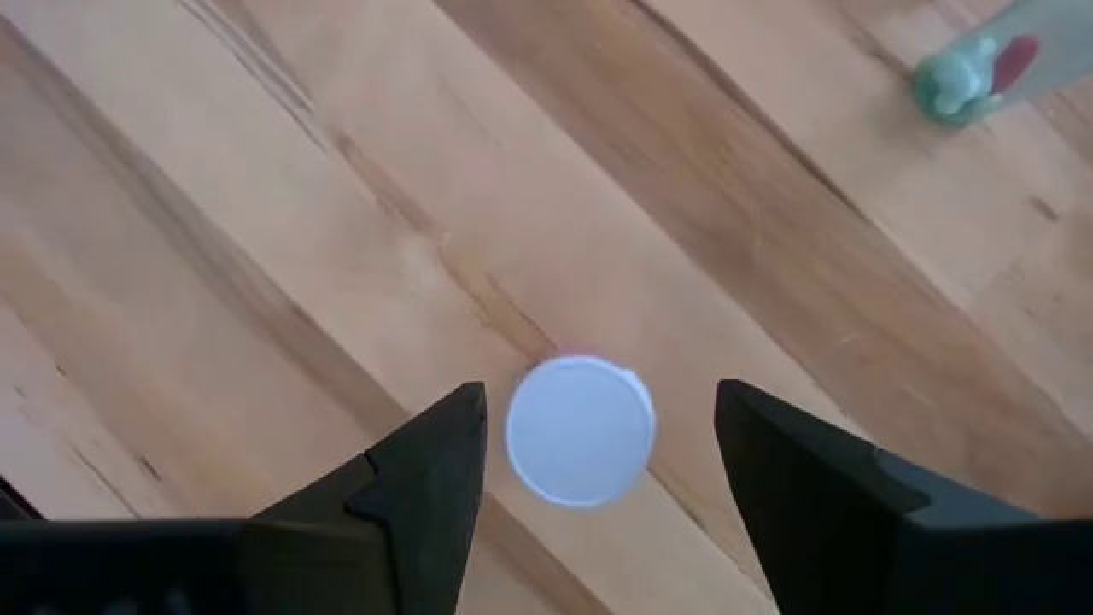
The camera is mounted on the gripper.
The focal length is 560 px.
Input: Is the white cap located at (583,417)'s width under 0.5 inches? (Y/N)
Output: N.
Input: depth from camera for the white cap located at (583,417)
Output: Approx. 0.09 metres.
